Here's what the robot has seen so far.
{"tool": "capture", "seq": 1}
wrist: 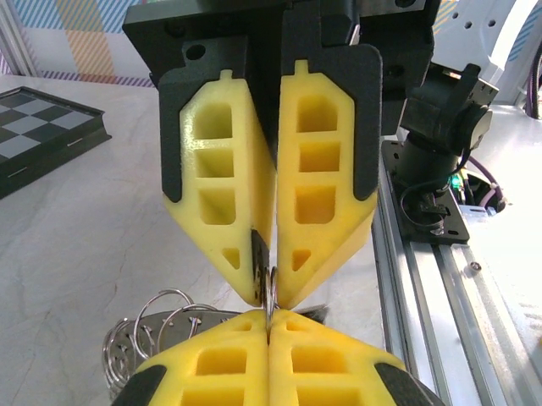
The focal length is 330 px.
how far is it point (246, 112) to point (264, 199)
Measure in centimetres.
2.8 cm.

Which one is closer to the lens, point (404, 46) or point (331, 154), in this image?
Point (331, 154).

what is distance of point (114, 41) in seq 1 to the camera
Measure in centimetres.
68.0 cm.

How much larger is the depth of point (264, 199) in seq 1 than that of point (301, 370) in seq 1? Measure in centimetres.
3.3 cm.

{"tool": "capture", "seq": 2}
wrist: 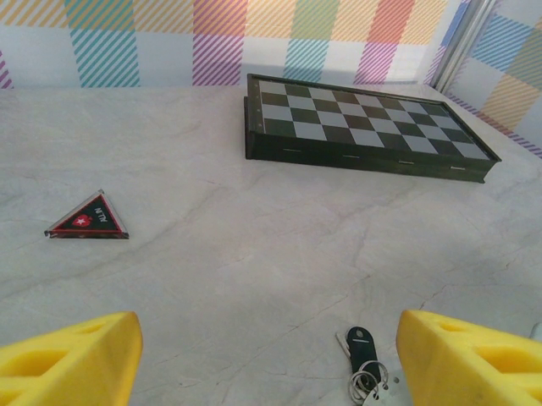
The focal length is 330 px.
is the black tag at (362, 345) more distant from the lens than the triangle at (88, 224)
No.

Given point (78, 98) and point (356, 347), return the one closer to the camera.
Point (356, 347).

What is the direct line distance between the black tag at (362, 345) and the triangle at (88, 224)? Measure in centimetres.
26.2 cm.

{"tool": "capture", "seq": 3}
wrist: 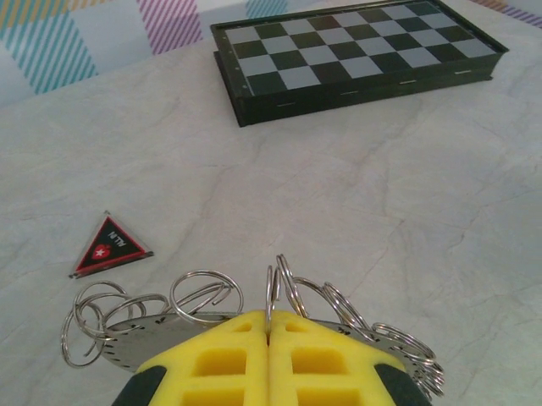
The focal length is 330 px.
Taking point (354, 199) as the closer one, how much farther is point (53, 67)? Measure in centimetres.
11.8 cm.

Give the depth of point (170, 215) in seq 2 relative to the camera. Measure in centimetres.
34.0 cm.

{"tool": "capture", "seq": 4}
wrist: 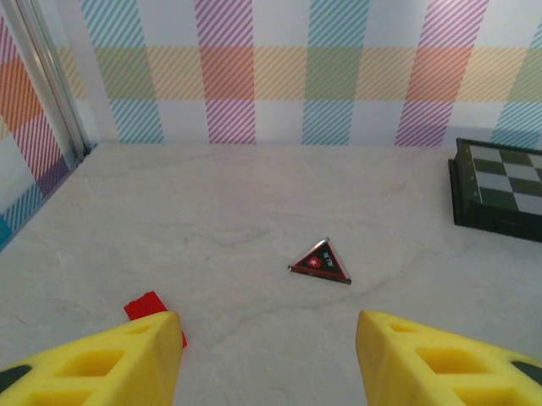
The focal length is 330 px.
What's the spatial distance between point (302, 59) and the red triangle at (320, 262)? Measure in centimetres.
34.4 cm.

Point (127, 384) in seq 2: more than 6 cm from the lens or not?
Yes.

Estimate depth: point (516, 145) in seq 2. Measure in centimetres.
60.8 cm.

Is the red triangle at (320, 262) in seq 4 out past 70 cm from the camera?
No.

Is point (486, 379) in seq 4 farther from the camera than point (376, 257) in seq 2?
No.

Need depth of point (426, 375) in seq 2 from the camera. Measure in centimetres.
8.0 cm.

